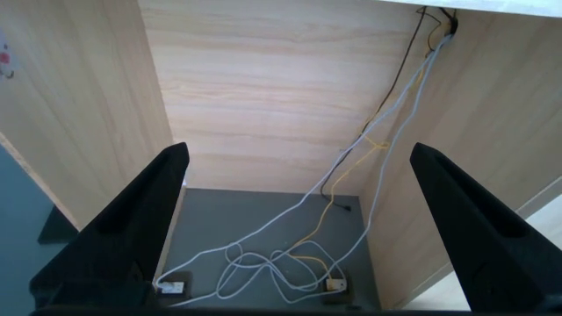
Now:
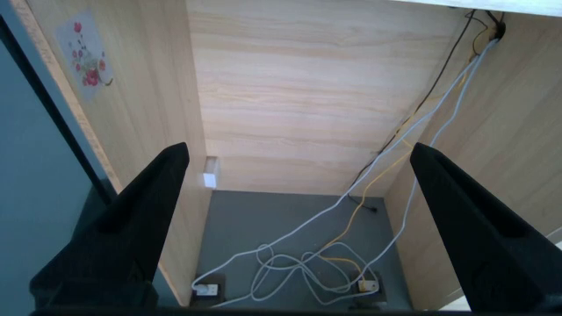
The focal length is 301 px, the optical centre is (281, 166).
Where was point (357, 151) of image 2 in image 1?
[326, 149]
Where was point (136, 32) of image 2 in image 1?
[56, 24]
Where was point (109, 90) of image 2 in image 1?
[11, 79]
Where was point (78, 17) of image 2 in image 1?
out of view
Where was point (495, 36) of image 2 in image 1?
[450, 32]
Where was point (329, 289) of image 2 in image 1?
[296, 287]
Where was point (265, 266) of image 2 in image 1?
[233, 264]
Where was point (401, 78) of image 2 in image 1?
[362, 75]
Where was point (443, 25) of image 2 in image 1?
[397, 20]
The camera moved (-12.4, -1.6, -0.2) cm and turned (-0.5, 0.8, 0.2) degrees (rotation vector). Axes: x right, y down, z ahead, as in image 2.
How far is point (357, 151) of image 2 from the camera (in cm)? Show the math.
In image 1: (326, 149)
Lens distortion: small
Corrected for the turn = (326, 149) rotated by (0.5, -0.8, -0.2) degrees = (322, 146)
Parallax in x = 322 − 357 = -35 px
Pixels from centre = 322 − 281 = 41 px
Depth = (focal length × move right − pixels from centre × move ahead) / parallax = (301 × (-12.4) − 41 × (-0.2)) / (-35) = (-3732.4 − (-8.2)) / (-35) = -3724.2 / (-35) = 106.4 cm
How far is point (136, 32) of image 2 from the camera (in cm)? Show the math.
In image 1: (56, 24)
Lens distortion: small
Corrected for the turn = (56, 24) rotated by (0.5, -0.8, -0.2) degrees = (48, 20)
Parallax in x = 48 − 136 = -88 px
Pixels from centre = 48 − 281 = -233 px
Depth = (focal length × move right − pixels from centre × move ahead) / parallax = (301 × (-12.4) − (-233) × (-0.2)) / (-88) = (-3732.4 − 46.6) / (-88) = -3779 / (-88) = 42.9 cm
